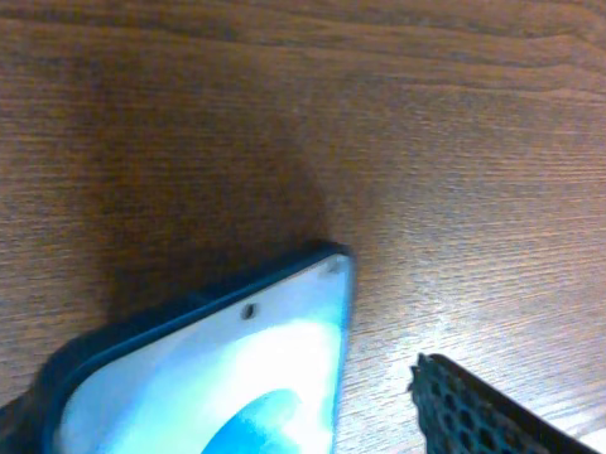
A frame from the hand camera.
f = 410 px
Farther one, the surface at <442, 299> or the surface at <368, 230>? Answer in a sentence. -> It would be the surface at <442, 299>.
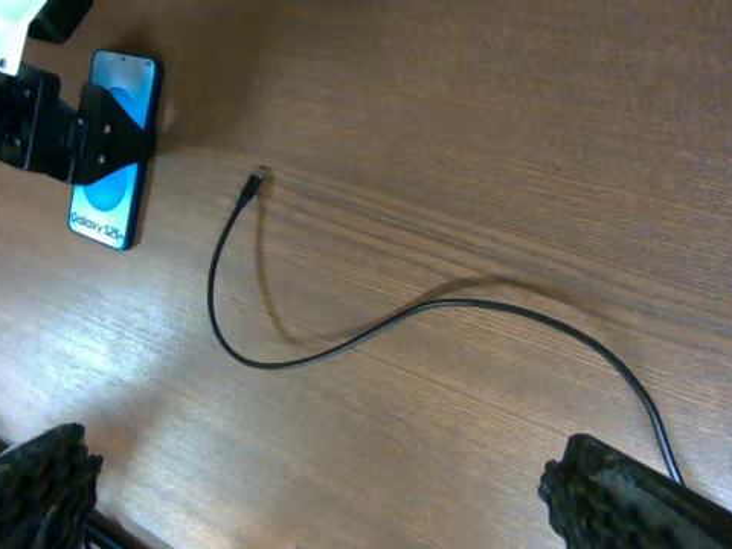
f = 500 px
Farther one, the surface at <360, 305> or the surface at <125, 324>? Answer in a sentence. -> It would be the surface at <125, 324>.
